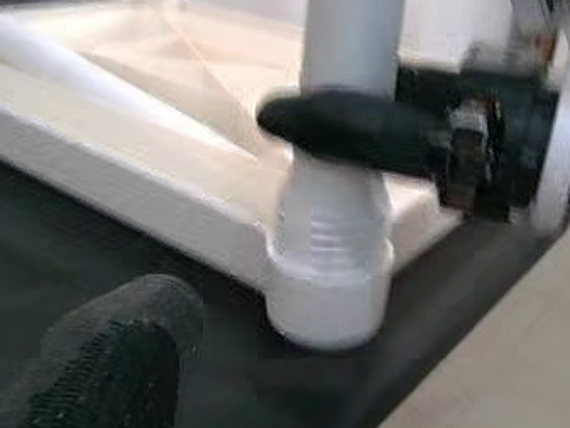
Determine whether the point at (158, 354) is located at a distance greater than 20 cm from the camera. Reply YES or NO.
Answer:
NO
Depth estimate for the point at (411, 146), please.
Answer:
approx. 22.8 cm
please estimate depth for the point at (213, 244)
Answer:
approx. 34.0 cm
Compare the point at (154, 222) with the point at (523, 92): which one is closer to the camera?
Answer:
the point at (523, 92)
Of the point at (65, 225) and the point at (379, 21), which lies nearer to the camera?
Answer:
the point at (379, 21)
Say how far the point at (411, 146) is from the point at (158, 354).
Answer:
approx. 15.9 cm
